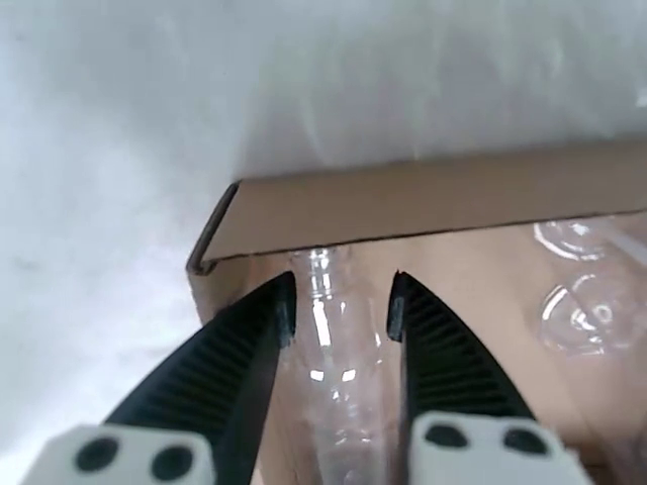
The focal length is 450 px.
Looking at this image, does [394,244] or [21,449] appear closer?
[394,244]

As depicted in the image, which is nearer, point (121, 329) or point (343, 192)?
point (343, 192)

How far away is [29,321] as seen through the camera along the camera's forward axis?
163 millimetres

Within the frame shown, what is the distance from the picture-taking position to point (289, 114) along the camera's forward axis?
0.434 feet

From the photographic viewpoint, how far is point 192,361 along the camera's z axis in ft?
0.322

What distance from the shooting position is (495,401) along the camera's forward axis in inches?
3.50

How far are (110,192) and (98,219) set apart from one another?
0.011 metres

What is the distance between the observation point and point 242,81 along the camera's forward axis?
0.422 feet

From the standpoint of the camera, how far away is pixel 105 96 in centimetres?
13.0

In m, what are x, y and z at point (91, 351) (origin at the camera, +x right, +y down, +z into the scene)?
(-0.088, 0.040, 0.168)

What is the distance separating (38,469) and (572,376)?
173 mm

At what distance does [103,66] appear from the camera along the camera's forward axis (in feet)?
0.416

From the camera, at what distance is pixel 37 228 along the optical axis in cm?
14.7

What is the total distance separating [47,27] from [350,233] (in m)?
0.100

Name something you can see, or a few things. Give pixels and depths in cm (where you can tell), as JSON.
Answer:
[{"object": "cardboard box", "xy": [425, 197]}, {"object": "held bottle", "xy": [330, 348], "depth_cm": 16.9}]

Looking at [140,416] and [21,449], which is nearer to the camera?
[140,416]

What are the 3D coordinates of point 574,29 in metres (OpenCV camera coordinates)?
(0.066, -0.058, 0.124)

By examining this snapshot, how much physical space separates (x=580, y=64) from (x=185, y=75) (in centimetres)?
11.0
